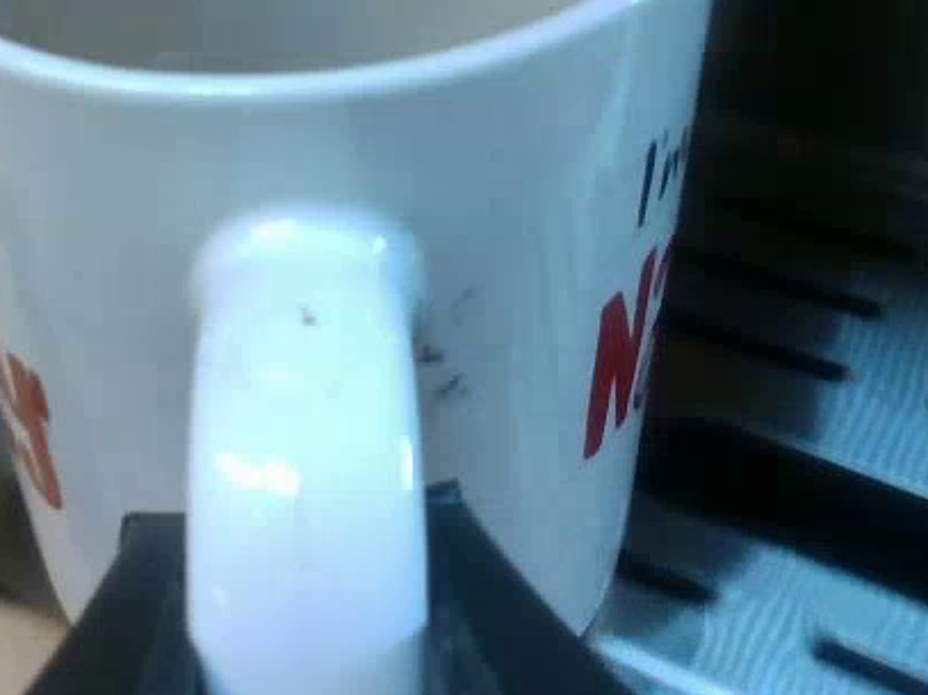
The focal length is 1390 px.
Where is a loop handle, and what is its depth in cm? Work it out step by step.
Location: (304, 479)
Opposite edges: (188, 511), (425, 511)
Apparent size = 425 - 188 = 237 px
True size ≈ 1.6 cm
Depth = focal length × true size / apparent size = 1390 × 1.6 / 237 = 9.4 cm
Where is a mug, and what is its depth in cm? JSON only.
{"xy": [292, 137], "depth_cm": 11.3}
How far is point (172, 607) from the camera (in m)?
0.090
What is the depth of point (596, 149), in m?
0.126
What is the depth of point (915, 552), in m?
0.193
